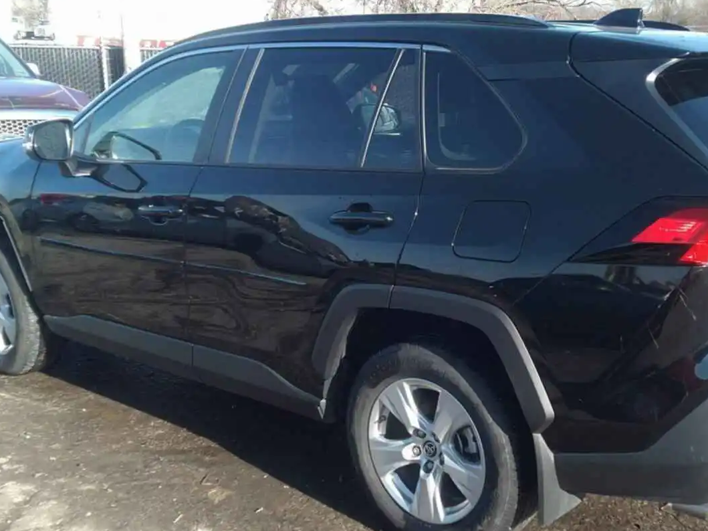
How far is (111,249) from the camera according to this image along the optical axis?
4.59m

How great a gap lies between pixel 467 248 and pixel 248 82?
4.78ft

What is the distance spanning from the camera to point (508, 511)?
3.19 metres

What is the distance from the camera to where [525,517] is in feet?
10.8

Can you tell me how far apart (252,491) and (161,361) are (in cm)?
82

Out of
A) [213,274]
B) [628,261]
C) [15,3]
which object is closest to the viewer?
[628,261]

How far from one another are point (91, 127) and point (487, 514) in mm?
2868

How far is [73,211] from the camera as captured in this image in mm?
4792

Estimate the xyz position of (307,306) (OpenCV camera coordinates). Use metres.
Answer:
(-0.17, 0.16, 3.68)

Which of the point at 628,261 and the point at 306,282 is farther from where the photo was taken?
the point at 306,282

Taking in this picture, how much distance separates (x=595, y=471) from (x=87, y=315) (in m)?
2.89

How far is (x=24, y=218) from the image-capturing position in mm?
5132

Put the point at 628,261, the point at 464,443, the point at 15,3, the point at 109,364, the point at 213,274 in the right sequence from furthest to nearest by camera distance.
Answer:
1. the point at 15,3
2. the point at 109,364
3. the point at 213,274
4. the point at 464,443
5. the point at 628,261

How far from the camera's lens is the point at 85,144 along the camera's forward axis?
16.0 ft

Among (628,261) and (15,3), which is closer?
(628,261)

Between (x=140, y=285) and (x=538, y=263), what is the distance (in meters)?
2.20

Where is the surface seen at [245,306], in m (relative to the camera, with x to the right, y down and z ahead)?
(-0.45, 0.17, 3.96)

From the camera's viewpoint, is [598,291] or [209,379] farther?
[209,379]

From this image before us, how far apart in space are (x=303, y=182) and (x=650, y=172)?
4.63ft

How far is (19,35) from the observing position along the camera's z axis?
29.8 m

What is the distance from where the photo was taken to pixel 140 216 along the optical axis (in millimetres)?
4389

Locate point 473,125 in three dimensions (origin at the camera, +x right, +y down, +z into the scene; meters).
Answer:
(0.41, -0.48, 3.25)

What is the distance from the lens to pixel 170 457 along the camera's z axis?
175 inches
